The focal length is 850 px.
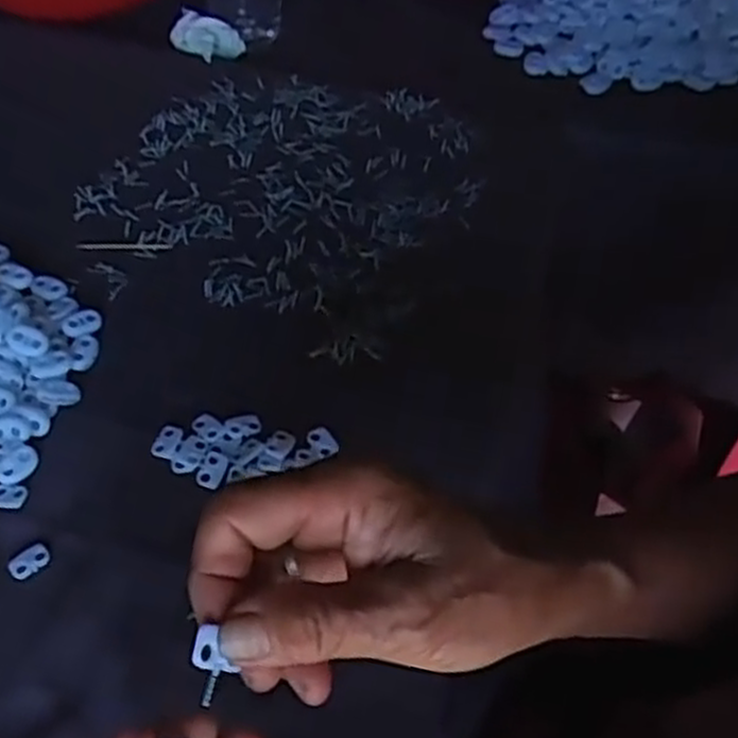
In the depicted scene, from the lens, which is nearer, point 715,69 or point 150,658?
point 150,658

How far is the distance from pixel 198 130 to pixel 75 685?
369 millimetres

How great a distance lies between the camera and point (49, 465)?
0.416 meters

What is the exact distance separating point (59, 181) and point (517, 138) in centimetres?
30.8

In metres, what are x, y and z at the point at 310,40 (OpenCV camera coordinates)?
(-0.046, -0.252, 0.655)

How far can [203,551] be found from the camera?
0.244 m

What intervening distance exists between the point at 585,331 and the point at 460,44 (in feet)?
0.811

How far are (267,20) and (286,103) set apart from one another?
0.398ft

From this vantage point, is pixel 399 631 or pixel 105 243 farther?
pixel 105 243

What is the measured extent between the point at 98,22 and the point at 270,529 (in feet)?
1.677

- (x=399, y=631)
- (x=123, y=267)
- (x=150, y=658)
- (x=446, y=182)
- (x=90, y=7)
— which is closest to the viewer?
(x=399, y=631)

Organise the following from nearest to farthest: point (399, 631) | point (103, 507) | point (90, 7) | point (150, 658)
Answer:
point (399, 631) < point (150, 658) < point (103, 507) < point (90, 7)

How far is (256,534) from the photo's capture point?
245 mm

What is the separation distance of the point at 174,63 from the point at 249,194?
159 mm

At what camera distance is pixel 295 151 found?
22.32 inches

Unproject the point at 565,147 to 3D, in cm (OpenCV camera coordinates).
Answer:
(13.4, -15.2, 60.1)

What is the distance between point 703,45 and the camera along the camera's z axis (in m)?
0.646

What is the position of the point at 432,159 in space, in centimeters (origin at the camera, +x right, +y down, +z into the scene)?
(4.1, -13.8, 57.1)

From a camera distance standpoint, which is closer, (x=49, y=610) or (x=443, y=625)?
(x=443, y=625)

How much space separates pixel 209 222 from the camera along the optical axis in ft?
1.709

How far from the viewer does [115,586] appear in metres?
0.384

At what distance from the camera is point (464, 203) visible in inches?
21.53

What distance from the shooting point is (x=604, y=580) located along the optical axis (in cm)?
27.2
